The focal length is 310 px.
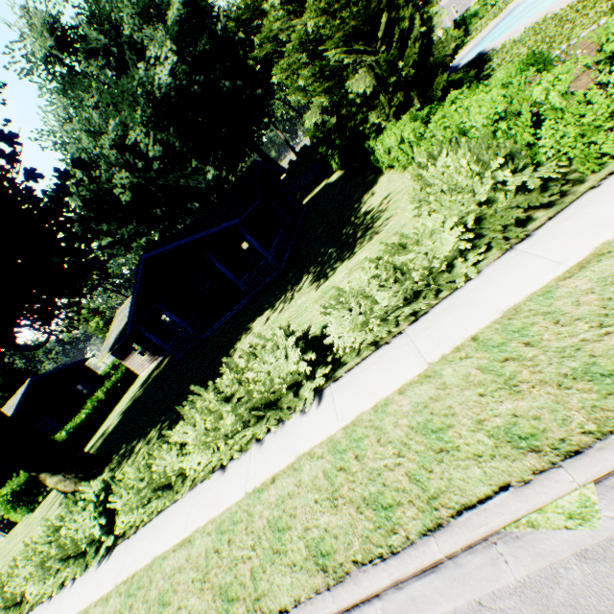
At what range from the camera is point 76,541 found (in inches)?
309

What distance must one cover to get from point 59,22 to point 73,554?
35788 millimetres

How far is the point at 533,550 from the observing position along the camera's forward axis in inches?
101

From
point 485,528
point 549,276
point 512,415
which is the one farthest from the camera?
point 549,276

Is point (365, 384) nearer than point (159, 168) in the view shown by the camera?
Yes

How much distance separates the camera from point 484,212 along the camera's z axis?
17.8ft

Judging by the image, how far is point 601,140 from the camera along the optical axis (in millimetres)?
4605

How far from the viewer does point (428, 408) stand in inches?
161

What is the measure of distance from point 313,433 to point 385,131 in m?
14.3

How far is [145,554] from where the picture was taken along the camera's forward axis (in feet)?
21.5

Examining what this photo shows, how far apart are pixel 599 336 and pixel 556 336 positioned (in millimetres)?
369

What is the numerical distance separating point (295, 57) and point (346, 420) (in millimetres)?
24906

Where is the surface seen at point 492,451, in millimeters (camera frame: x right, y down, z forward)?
(1922, 1495, 3178)

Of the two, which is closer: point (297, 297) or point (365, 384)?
point (365, 384)

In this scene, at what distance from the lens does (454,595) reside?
271 cm

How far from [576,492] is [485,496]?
0.70 m

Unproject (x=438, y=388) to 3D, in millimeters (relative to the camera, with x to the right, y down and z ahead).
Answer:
(1803, 1108, 4195)

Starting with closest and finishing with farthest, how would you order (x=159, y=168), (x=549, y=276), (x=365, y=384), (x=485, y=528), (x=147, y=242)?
(x=485, y=528) < (x=549, y=276) < (x=365, y=384) < (x=159, y=168) < (x=147, y=242)

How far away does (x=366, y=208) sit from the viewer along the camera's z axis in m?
13.8

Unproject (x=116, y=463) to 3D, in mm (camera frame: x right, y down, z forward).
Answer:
(-8505, 7005, 13711)

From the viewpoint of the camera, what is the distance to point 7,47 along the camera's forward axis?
2655 cm

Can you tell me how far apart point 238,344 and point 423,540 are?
1093 centimetres

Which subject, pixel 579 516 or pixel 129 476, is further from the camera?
pixel 129 476
